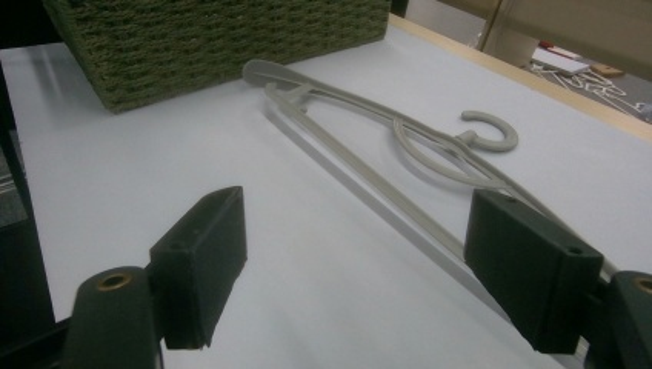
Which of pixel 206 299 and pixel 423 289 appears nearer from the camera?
pixel 206 299

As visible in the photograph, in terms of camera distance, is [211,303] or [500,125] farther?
[500,125]

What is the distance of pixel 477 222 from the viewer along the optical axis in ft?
0.316

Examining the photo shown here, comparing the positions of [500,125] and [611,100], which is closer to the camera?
[500,125]

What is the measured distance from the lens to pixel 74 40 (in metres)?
0.290

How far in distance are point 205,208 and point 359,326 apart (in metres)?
0.139

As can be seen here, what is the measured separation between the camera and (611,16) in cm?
129.0

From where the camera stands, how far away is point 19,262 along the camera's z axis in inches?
8.23

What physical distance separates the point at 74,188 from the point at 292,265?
0.589 feet

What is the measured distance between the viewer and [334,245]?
229 mm

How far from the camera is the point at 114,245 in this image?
0.218m

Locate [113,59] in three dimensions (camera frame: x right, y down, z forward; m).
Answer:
(-0.188, -0.111, 0.295)

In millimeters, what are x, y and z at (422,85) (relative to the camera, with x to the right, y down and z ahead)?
(115, -118, 397)

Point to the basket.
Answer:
(214, 39)

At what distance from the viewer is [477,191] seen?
9.8 centimetres

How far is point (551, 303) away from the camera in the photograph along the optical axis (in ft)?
0.229

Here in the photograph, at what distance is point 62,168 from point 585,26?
1.807 m

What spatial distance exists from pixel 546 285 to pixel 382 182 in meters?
0.205
